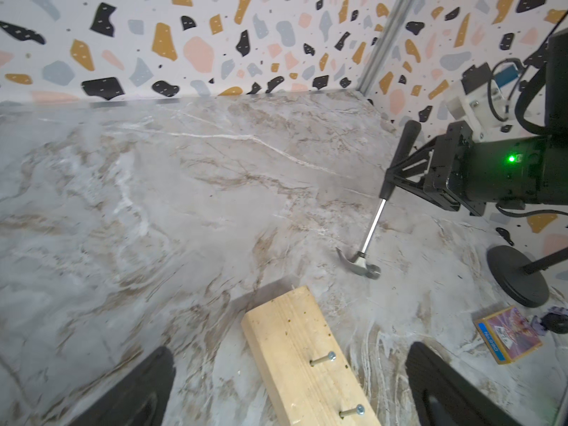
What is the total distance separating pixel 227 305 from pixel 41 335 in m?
0.171

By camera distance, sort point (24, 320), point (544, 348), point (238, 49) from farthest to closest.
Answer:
point (238, 49), point (544, 348), point (24, 320)

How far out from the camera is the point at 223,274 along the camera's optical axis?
0.303 m

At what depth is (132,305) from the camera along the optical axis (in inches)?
10.20

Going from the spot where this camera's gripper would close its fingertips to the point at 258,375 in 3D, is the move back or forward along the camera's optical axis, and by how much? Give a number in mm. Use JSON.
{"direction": "forward", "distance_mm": 159}

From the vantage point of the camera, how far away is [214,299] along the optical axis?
0.931ft

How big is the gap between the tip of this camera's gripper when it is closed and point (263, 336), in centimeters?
16.1

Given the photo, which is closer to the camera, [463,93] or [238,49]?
[463,93]

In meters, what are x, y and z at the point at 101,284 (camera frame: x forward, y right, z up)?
(0.262, -0.198, -0.073)

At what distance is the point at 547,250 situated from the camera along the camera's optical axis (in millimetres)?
510

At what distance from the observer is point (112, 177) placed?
1.115 ft

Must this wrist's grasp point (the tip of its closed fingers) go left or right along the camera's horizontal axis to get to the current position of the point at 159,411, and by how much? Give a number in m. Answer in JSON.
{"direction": "left", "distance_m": 0.046}

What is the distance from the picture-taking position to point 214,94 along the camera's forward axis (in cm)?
54.4

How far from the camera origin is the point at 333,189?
1.466 ft

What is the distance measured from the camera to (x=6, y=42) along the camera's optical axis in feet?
1.111

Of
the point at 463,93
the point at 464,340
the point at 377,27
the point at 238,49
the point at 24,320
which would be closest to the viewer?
the point at 24,320

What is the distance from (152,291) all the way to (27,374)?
11.0 centimetres

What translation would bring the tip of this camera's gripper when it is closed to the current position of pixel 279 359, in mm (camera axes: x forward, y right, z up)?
(138, -7, -82)

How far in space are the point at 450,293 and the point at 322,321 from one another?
261 mm

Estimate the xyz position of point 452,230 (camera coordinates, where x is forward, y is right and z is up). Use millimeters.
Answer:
(475, 340, -35)

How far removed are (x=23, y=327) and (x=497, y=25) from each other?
34.22 inches

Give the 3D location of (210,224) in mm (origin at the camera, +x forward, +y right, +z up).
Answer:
(340, -103, -16)

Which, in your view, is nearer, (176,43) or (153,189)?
(153,189)

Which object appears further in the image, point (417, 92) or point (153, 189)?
point (417, 92)

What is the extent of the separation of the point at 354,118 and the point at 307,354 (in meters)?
0.547

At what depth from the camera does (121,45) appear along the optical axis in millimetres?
404

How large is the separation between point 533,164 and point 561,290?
537 mm
